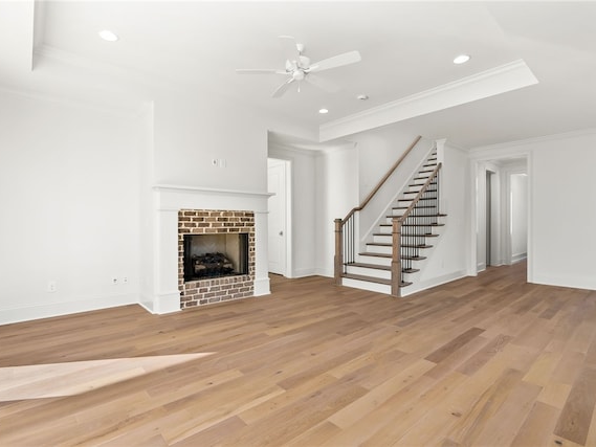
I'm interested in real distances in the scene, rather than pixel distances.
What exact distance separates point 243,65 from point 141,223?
2.43 meters

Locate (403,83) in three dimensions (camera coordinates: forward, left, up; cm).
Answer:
(394, -128, 170)

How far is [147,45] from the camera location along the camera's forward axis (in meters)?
2.98

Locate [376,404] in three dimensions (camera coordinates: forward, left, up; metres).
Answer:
(1.96, -0.47, -1.10)

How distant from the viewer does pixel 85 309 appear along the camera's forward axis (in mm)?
3858

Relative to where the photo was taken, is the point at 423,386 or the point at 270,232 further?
the point at 270,232

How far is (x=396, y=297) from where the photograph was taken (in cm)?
463

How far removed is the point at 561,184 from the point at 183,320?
6.39 meters

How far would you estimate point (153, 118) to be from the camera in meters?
3.83

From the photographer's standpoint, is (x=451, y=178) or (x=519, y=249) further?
(x=519, y=249)

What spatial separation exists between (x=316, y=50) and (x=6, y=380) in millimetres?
3693

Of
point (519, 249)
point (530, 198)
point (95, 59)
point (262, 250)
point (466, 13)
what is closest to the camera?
point (466, 13)

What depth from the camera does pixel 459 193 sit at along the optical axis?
260 inches

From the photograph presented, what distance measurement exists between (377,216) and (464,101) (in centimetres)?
279

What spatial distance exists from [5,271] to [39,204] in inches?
31.5

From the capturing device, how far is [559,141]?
5662mm

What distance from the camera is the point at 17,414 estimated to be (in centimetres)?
182

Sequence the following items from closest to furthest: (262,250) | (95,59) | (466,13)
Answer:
(466,13)
(95,59)
(262,250)

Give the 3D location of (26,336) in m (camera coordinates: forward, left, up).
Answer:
(3.02, 2.65, -1.10)

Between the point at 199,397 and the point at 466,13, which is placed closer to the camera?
the point at 199,397

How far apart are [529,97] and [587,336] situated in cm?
267

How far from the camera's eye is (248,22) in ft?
8.72

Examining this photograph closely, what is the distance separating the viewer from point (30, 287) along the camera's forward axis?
139 inches
